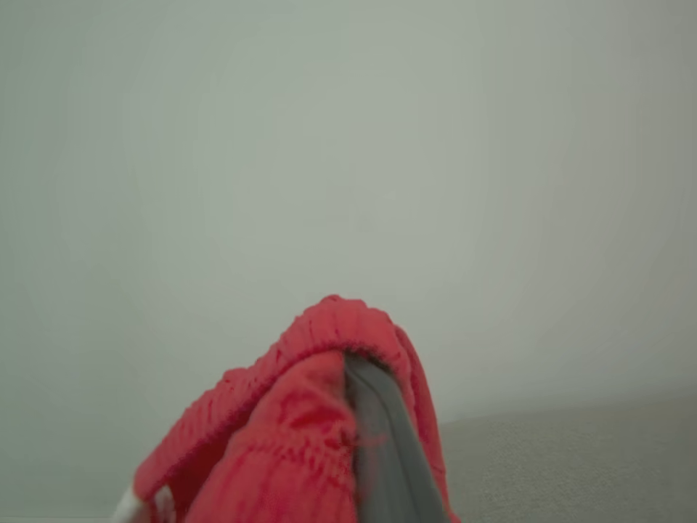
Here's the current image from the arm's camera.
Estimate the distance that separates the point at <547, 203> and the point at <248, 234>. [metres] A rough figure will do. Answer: 0.45 m.
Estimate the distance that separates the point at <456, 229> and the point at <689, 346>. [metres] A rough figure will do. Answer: 0.48 m.
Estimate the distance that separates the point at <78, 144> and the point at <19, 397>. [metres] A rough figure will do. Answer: 0.43 m.
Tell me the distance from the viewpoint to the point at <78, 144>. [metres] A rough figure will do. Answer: 0.48 m.
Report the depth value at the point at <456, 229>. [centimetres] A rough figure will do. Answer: 55 cm.
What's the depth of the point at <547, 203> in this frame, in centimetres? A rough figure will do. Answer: 54 cm.
